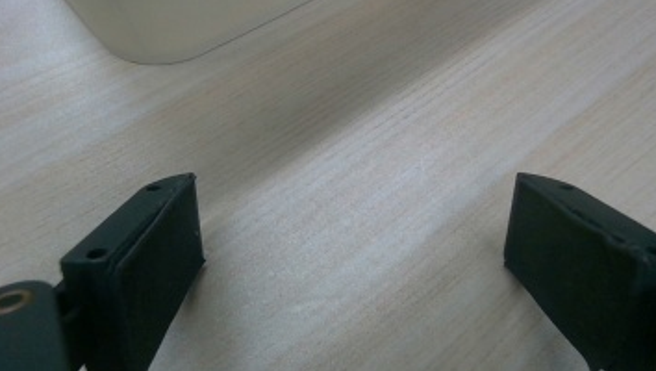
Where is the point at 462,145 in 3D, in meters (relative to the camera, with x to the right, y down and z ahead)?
(0.041, -0.012, 0.122)

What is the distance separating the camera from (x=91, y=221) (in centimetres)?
10.7

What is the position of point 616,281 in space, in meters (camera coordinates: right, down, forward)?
(0.046, 0.015, 0.064)

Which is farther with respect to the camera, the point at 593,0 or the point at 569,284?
the point at 593,0

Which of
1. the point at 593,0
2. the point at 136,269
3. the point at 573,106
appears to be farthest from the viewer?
the point at 593,0

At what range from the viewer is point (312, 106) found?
4.99 inches

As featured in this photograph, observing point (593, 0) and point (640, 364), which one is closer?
point (640, 364)

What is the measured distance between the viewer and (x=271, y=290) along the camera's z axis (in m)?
0.100

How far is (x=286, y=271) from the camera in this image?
0.103 m

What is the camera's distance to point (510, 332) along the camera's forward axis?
0.321 ft

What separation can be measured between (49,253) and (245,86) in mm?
72

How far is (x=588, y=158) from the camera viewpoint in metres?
0.121

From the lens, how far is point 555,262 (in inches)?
3.05

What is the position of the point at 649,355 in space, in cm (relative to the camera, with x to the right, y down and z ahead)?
(5.1, 2.7, 6.5)

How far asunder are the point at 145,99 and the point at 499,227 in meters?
0.113

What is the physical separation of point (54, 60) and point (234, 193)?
0.271 ft

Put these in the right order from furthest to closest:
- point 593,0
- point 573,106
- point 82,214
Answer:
point 593,0 > point 573,106 > point 82,214

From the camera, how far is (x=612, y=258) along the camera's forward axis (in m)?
0.065

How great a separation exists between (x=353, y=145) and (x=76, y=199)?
0.260 ft

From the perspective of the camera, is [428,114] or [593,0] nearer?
[428,114]

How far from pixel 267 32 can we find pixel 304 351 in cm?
10.5

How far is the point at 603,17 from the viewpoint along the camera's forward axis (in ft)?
0.493

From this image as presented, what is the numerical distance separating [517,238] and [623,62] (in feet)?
0.322
